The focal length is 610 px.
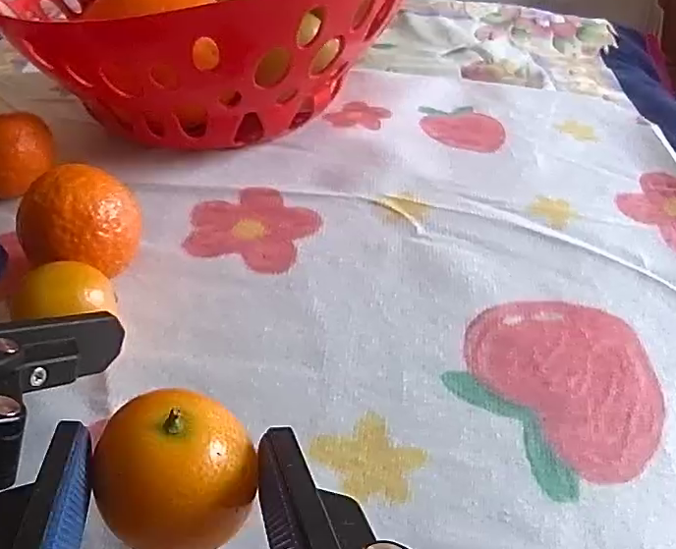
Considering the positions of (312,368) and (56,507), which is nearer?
(56,507)

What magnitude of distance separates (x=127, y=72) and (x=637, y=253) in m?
0.227

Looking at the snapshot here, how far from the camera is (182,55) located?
0.213 m

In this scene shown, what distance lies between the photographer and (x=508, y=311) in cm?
21.4

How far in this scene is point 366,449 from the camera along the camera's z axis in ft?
0.558

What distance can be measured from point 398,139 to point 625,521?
0.209 metres

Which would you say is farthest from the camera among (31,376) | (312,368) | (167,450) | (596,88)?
(596,88)

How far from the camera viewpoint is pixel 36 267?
17.8cm

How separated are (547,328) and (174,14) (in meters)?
0.171

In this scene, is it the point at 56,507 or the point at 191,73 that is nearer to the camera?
the point at 56,507

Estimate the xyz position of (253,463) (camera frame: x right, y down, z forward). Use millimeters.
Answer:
(-15, 37, 114)

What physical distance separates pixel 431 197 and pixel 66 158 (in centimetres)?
18.2

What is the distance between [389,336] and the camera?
20.3cm

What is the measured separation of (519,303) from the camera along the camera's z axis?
218mm

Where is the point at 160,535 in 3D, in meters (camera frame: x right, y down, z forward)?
(-0.031, 0.050, 0.103)

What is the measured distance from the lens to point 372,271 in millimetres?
228

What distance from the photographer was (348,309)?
21.2 centimetres

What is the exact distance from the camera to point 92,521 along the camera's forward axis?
14.4cm

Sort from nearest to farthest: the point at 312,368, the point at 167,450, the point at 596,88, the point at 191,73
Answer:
the point at 167,450 < the point at 312,368 < the point at 191,73 < the point at 596,88

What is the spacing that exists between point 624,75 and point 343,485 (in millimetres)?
1166

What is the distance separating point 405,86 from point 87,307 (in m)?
0.243

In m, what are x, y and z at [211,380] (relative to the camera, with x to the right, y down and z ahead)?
(-0.039, 0.033, 0.185)

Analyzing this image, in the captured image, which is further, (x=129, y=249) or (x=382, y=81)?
(x=382, y=81)
